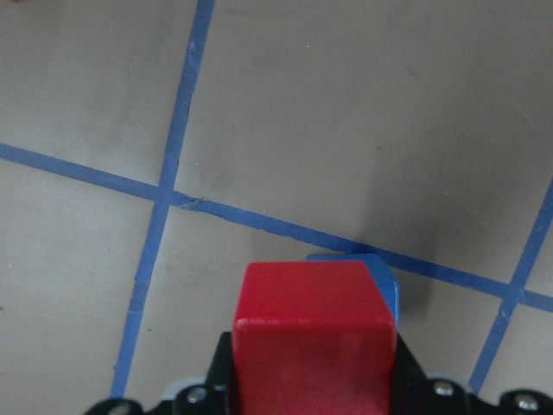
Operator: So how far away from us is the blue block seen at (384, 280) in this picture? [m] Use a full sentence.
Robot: Relative to the camera, the blue block seen at (384, 280) sits at a depth of 0.215 m.
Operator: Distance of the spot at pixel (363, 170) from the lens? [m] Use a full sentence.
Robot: The distance from the camera to the spot at pixel (363, 170) is 0.251 m.
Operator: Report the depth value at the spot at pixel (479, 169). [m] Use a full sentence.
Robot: From the viewpoint of this photo, the spot at pixel (479, 169) is 0.248 m away.
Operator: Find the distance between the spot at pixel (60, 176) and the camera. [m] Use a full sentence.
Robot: From the lens, the spot at pixel (60, 176) is about 0.260 m away.
